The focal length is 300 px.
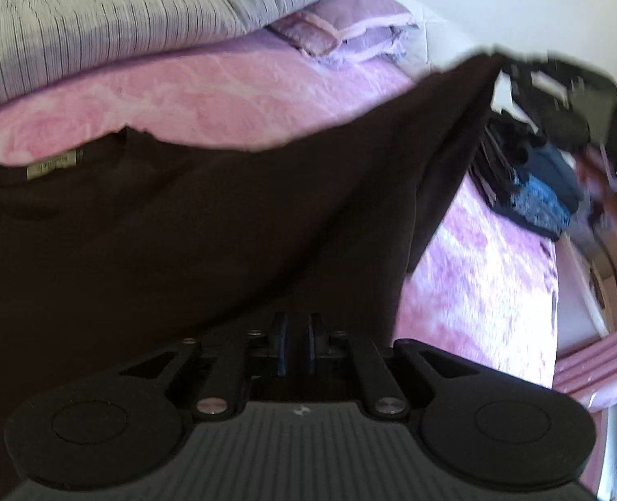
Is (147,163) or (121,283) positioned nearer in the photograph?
(121,283)

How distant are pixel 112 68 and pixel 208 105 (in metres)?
0.162

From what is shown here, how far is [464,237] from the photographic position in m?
0.423

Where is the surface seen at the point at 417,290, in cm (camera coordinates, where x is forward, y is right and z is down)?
(31.4, 11.8, 4.4)

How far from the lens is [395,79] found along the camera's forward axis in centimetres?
76.8

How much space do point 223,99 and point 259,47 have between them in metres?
0.246

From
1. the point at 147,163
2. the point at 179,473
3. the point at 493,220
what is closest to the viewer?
the point at 179,473

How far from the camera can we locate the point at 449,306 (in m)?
0.323

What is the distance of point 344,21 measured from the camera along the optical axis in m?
0.529

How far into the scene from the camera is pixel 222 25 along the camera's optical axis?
0.374 metres

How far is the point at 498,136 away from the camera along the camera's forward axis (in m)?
0.539

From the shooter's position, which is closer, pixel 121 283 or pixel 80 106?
pixel 121 283

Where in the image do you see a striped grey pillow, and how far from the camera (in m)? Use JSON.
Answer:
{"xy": [84, 36], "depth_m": 0.218}

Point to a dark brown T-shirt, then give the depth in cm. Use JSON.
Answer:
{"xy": [165, 239], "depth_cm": 19.6}

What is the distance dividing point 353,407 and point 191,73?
1.547 feet

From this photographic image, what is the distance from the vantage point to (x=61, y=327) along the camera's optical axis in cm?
15.1

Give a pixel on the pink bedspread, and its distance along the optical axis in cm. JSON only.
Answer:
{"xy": [210, 101], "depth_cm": 35.7}

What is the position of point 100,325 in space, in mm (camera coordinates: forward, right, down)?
(158, -134, 49)

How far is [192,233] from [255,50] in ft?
1.568

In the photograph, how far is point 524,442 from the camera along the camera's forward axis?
0.041 metres
